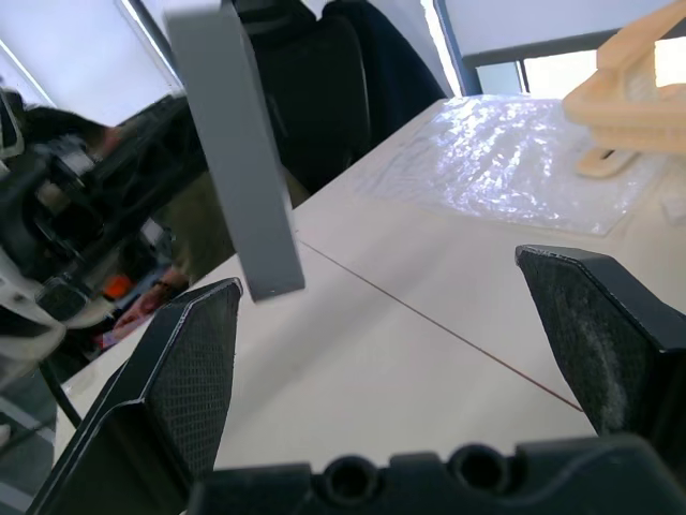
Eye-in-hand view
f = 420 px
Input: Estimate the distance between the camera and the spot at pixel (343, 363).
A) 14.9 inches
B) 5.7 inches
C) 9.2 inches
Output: A
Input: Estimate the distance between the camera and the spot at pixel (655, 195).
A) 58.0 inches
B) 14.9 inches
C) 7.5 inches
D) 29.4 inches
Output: B
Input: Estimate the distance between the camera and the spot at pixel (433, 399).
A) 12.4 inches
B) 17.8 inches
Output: A
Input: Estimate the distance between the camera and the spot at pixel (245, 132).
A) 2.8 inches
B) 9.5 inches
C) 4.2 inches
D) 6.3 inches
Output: C
